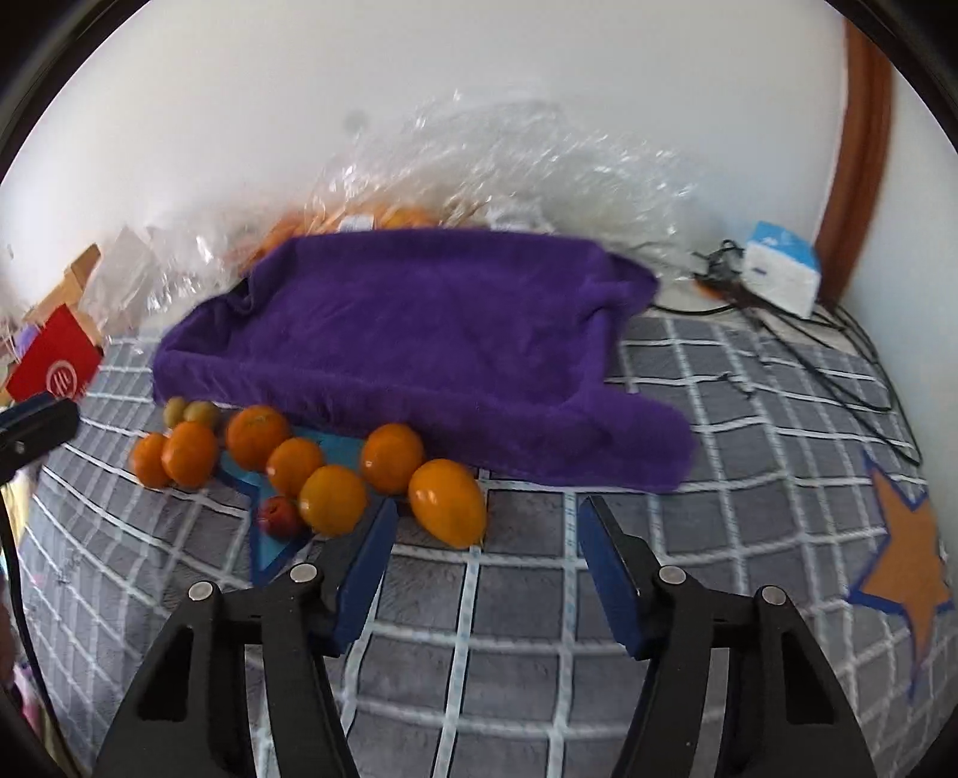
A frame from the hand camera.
A grasp on the oval orange fruit at 448,503 requires a jaw opening of about 3.3 cm.
The vector from the oval orange fruit at 448,503 to the small red fruit at 279,515 has a length of 8.6 cm.
The scene depth at the small red fruit at 279,515 is 15.5 cm.
